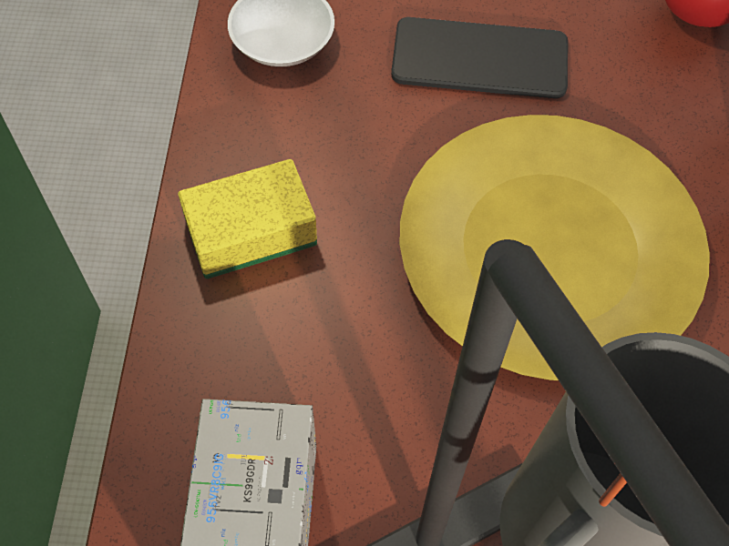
Query: Depth of the sponge at x=249, y=218 from the viewer?
A: 120.0 cm
B: 207.5 cm
C: 69.4 cm
D: 358.7 cm
Result: C
Query: So how far away from us is the plate at x=570, y=218 in this picture?
A: 16.7 cm
B: 35.1 cm
C: 7.9 cm
D: 73.9 cm
Result: D
Query: Does the phone at x=480, y=57 fall at a range of less than 50 cm from the camera?
A: Yes
B: No
Result: B
Query: From the camera's viewpoint, is the spot at pixel x=413, y=532 closer in than the bowl at x=281, y=29?
A: No
B: Yes
Result: B
Query: Work out whether the spot at pixel x=265, y=406 or the spot at pixel x=290, y=247 is the more distant one.
A: the spot at pixel x=265, y=406
B: the spot at pixel x=290, y=247
Result: B
Query: Guess how far the spot at pixel x=417, y=210 is from the lens.
A: 22.1 cm
B: 40.1 cm
C: 72.8 cm
Result: C
